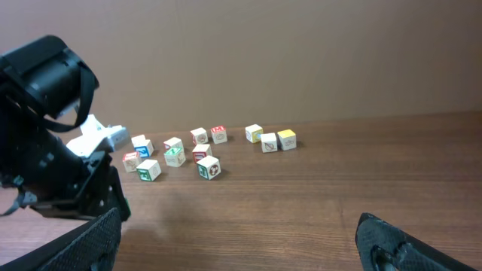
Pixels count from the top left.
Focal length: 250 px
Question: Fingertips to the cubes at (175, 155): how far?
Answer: 41.9 centimetres

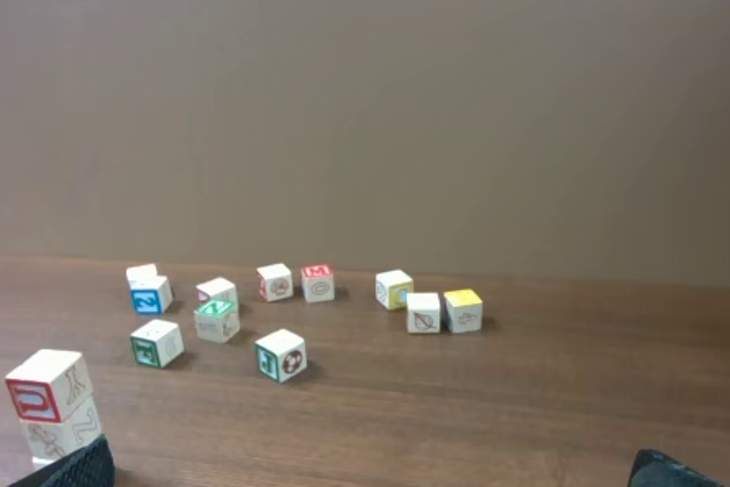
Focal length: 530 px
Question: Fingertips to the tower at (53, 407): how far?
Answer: 27.9 centimetres

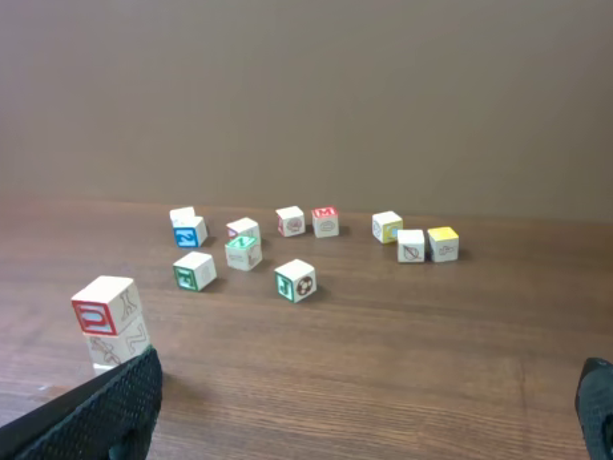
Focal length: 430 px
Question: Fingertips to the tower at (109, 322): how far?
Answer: 28.0 centimetres

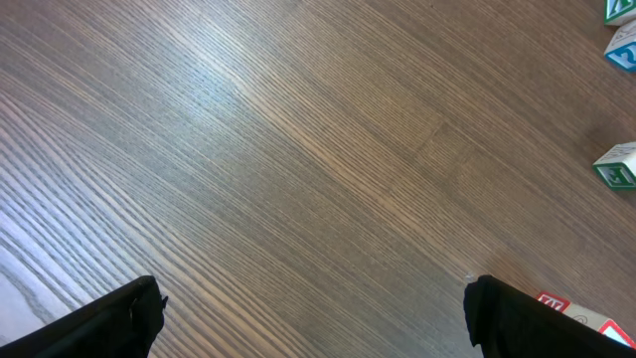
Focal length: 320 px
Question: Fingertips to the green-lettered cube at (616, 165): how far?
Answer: 31.3 centimetres

